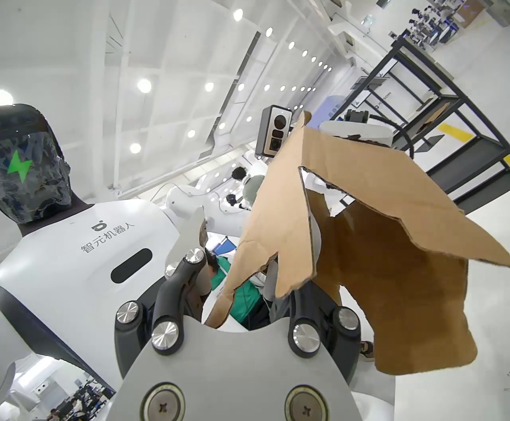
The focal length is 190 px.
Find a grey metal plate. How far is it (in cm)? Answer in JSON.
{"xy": [227, 376], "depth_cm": 5.2}
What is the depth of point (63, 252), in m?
0.271
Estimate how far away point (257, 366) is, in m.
0.053
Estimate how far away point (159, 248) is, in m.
0.342
